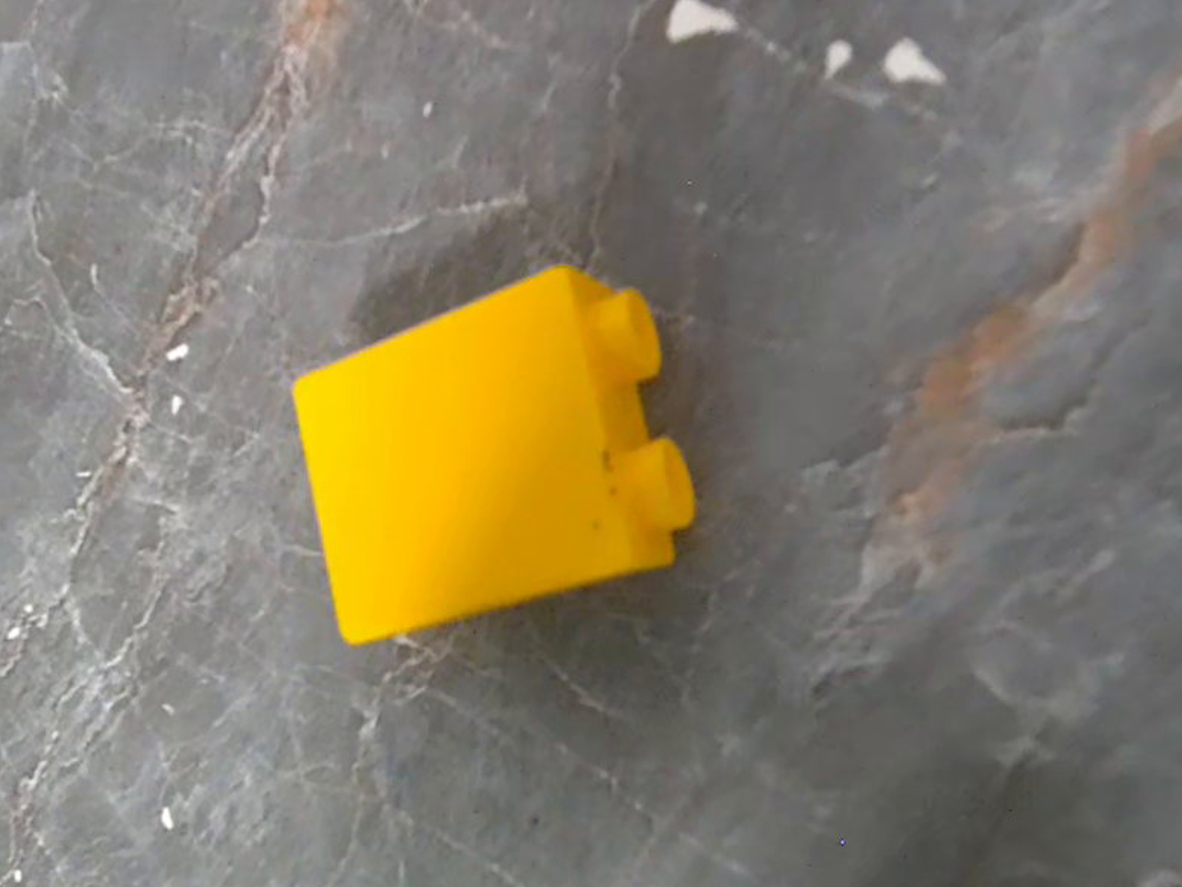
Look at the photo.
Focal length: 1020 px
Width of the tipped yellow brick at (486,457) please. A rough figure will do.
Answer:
Maybe 4 cm.
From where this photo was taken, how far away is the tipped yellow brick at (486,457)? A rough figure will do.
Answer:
11 cm.
